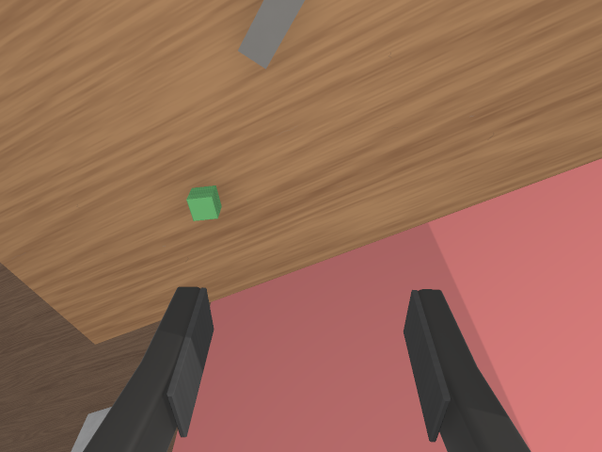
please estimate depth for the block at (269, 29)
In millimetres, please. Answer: I'd estimate 353 millimetres.
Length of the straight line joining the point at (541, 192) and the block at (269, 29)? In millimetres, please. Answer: approx 653 millimetres
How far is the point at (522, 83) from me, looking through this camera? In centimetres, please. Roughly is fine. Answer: About 40 centimetres from the camera.
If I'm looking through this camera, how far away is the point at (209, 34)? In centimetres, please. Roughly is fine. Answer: The camera is 37 centimetres from the point at (209, 34).
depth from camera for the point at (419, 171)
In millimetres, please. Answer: The depth is 451 millimetres.
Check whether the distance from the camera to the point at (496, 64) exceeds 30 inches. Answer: nope
